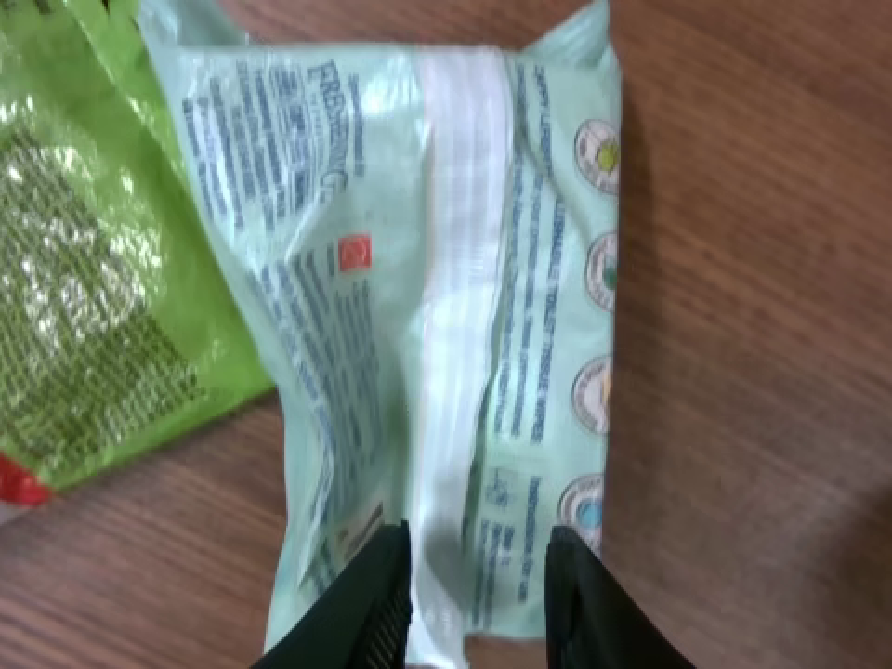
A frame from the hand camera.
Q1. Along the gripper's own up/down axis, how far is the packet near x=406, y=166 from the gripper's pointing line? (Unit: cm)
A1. 5.4cm up

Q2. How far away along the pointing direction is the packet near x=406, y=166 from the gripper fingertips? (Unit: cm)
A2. 3.4cm

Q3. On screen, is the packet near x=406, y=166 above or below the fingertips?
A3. above

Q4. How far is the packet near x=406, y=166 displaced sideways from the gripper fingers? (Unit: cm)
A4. 1.2cm to the left

